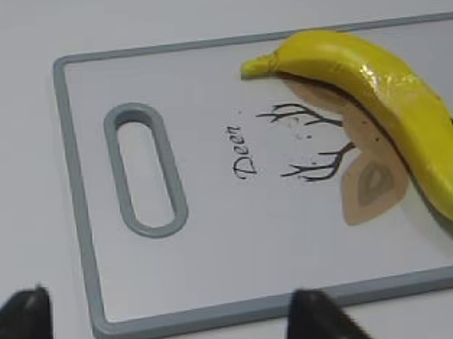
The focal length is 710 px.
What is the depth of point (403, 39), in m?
0.545
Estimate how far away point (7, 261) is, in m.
0.413
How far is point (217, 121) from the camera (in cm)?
48.3
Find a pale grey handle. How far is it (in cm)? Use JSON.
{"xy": [143, 114], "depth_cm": 48.7}
